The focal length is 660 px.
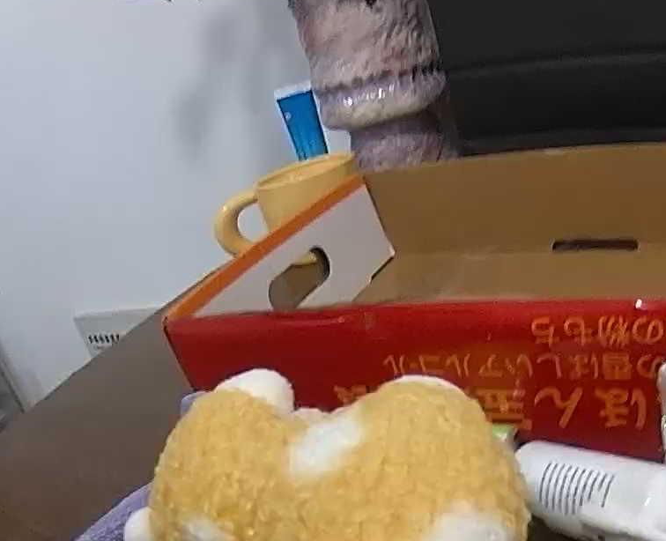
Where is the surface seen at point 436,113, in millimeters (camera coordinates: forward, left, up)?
(639, -99, 160)

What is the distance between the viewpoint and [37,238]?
4.285ft

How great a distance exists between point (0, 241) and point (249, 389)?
1471 millimetres

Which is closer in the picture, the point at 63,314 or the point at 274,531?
the point at 274,531

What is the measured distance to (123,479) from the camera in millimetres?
328

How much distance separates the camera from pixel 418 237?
1.581 ft

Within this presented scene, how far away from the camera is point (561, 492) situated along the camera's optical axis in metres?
0.184

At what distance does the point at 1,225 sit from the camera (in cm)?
137.2

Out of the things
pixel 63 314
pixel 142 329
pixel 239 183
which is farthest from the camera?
pixel 63 314

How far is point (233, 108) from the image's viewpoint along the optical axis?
87.4 cm

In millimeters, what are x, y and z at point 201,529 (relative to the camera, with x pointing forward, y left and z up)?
(137, 31, -57)

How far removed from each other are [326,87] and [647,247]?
0.350 metres

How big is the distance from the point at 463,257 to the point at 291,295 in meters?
0.137

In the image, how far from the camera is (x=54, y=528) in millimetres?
304

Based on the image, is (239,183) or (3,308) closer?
(239,183)

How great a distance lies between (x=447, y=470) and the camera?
0.389 ft

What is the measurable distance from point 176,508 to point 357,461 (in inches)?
1.93
